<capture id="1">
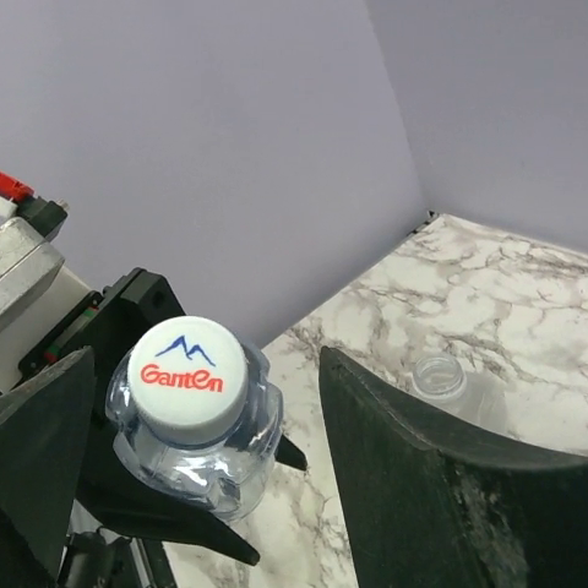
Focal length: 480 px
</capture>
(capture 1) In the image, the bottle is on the left.
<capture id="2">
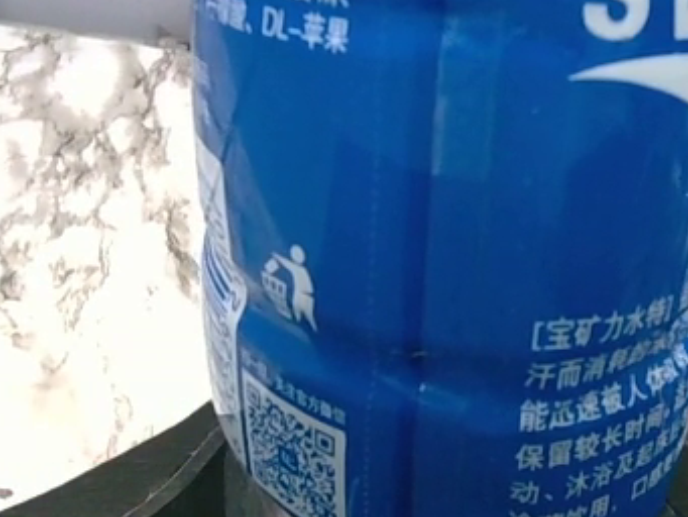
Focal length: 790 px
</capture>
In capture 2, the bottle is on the right.
